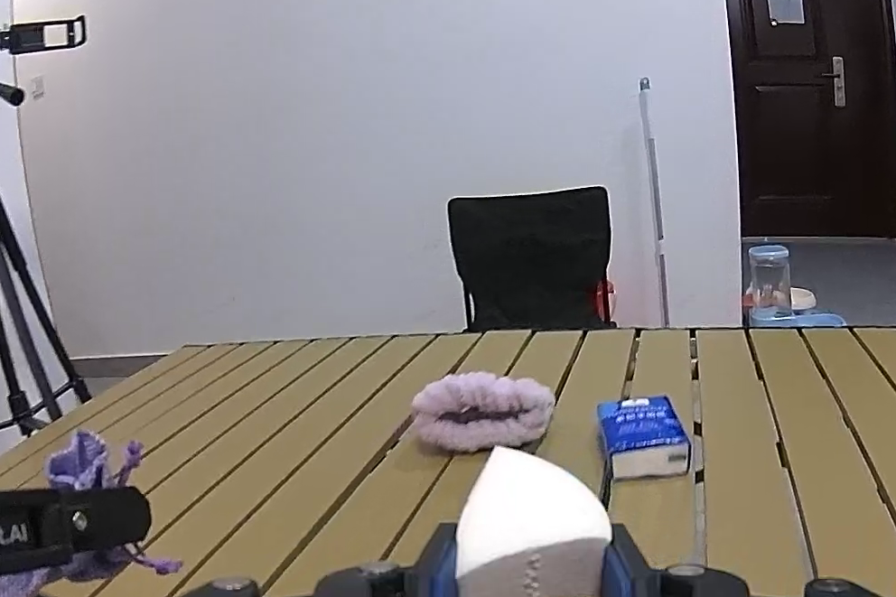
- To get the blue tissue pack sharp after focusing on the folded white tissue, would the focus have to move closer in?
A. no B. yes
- A
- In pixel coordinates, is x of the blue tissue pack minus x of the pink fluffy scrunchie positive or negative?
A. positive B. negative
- A
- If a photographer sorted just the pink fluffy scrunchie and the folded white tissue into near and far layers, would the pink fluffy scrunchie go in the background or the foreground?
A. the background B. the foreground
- A
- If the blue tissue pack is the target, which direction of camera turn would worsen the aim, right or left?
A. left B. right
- A
